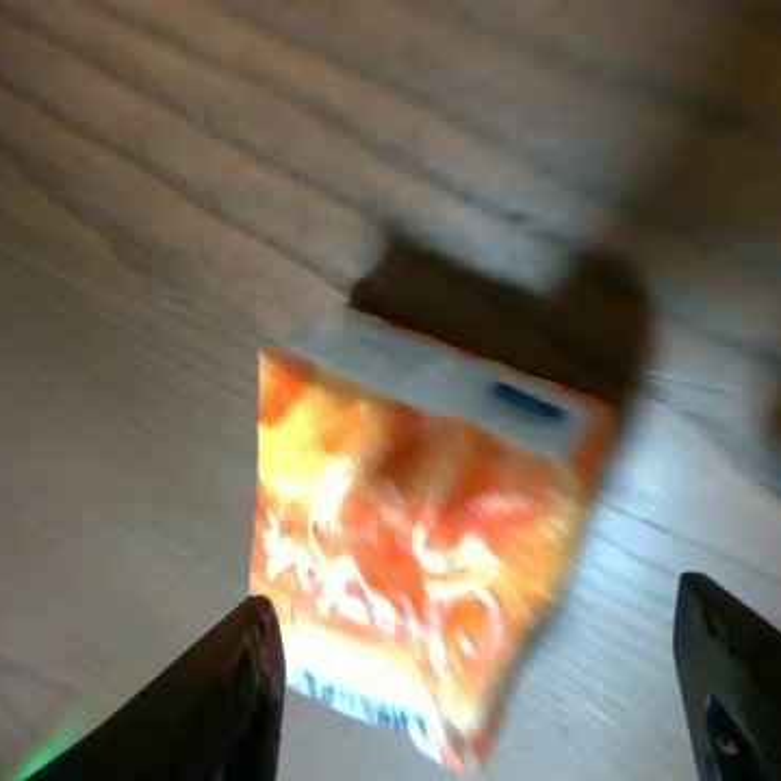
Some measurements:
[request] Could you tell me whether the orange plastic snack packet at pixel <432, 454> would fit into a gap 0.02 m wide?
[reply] no
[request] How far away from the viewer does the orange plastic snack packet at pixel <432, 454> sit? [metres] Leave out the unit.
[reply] 0.102
